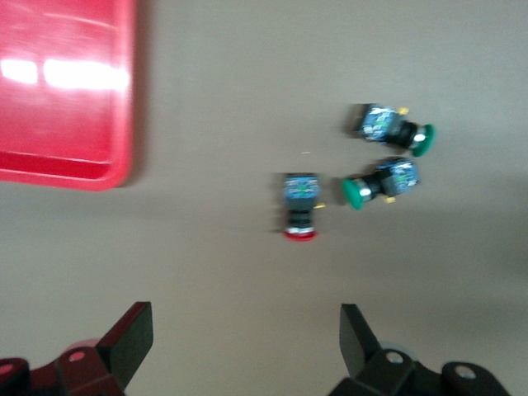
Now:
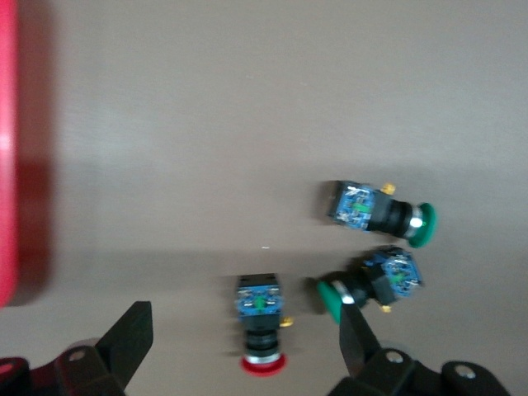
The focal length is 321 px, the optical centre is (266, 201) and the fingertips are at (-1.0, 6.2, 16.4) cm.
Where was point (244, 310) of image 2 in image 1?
[290, 195]
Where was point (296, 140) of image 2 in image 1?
[337, 70]
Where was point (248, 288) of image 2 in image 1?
[294, 178]
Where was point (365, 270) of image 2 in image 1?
[378, 171]
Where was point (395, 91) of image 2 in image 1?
[415, 34]
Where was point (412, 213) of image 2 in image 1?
[416, 131]
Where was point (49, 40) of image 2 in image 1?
out of view
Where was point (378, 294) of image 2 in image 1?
[385, 189]
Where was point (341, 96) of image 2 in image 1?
[373, 37]
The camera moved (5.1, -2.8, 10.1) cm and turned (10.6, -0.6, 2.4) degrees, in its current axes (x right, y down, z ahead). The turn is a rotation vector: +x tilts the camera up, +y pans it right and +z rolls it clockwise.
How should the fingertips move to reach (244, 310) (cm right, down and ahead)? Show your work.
In image 1: (290, 195)
Lens distortion: small
Corrected for the turn = (290, 195) rotated by (-10.6, 0.6, -2.4) degrees = (295, 254)
Disparity in y = 254 - 310 = -56 px
Pixels from centre = 254 - 201 = 53 px
Depth = (focal length × move down - pixels from centre × move ahead) / disparity = (321 × (-2.8) - 53 × 10.1) / (-56) = (-898.8 - 535.3) / (-56) = -1434.1 / (-56) = 25.6 cm
Right of the camera = (x - centre x) × depth / focal length = (244 - 266) × 25.6 / 321 = -1.8 cm
Down from the camera = (y - centre y) × depth / focal length = (310 - 201) × 25.6 / 321 = 8.7 cm
Offset = (right, down, depth) - fingertips = (-1.8, 8.7, 25.6) - (-1.0, 6.2, 16.4) = (-0.8, 2.5, 9.2) cm
Would the fingertips close on that exact spot? no
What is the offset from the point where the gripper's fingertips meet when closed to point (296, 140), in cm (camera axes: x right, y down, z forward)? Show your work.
In image 1: (337, 70)
Lens distortion: small
Corrected for the turn = (337, 70) rotated by (-10.6, 0.6, -2.4) degrees = (332, 132)
Disparity in x = 332 - 296 = 36 px
Pixels from centre = 332 - 266 = 66 px
Depth = (focal length × move right - pixels from centre × move ahead) / disparity = (321 × 5.1 - 66 × 10.1) / 36 = (1637.1 - 666.6) / 36 = 970.5 / 36 = 27.0 cm
Right of the camera = (x - centre x) × depth / focal length = (296 - 266) × 27.0 / 321 = 2.5 cm
Down from the camera = (y - centre y) × depth / focal length = (140 - 201) × 27.0 / 321 = -5.1 cm
Offset = (right, down, depth) - fingertips = (2.5, -5.1, 27.0) - (-1.0, 6.2, 16.4) = (3.5, -11.3, 10.6) cm
Would the fingertips close on that exact spot? no
